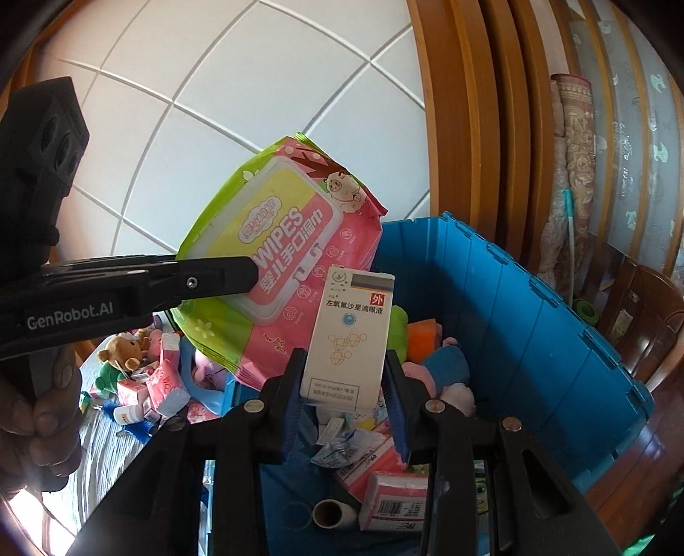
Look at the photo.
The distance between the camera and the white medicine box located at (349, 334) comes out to 106 millimetres.
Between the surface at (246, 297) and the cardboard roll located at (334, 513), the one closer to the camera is the surface at (246, 297).
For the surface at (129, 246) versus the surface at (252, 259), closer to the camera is the surface at (252, 259).
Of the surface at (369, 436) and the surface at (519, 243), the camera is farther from the surface at (519, 243).
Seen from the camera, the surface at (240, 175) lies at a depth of 137 millimetres.
